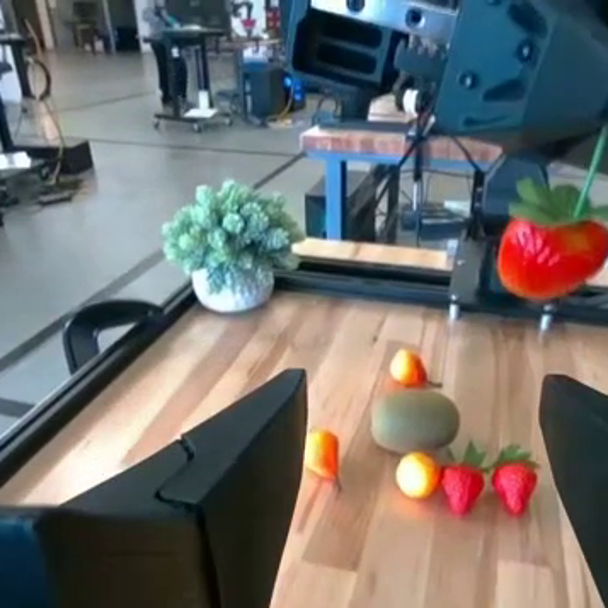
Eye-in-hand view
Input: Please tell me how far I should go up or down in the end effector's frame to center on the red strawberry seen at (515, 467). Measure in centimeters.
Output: It's 19.3 centimeters down in the gripper's frame.
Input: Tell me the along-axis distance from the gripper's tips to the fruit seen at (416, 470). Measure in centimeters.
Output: I'd say 24.5 centimeters.
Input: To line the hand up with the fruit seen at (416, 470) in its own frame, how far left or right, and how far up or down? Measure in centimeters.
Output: Go 1.8 centimeters right and 19.4 centimeters down.
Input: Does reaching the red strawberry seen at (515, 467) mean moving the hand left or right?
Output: I'd say right.
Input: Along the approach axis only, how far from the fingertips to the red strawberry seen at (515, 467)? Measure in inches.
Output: Roughly 9.8 inches ahead of the tips.
